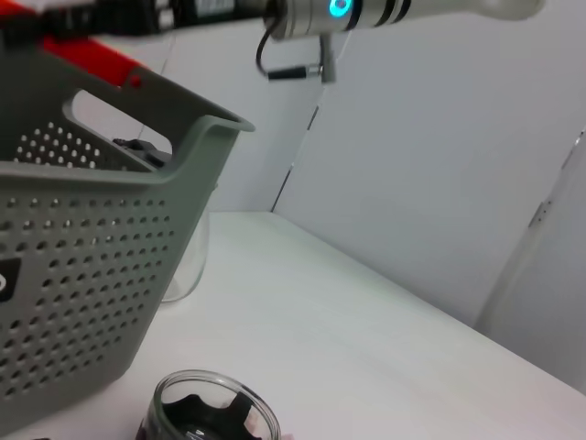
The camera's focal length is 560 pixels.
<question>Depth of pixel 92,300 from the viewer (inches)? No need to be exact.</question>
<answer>~12 inches.</answer>
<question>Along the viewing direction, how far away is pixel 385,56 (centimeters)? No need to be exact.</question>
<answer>~92 centimeters.</answer>
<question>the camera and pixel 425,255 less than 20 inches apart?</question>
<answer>No.</answer>
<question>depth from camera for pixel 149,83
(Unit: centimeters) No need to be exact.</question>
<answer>~41 centimeters.</answer>
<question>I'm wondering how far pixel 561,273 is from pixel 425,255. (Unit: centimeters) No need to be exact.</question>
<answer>~20 centimeters.</answer>
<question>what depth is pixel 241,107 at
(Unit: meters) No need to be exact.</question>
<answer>~0.79 meters.</answer>
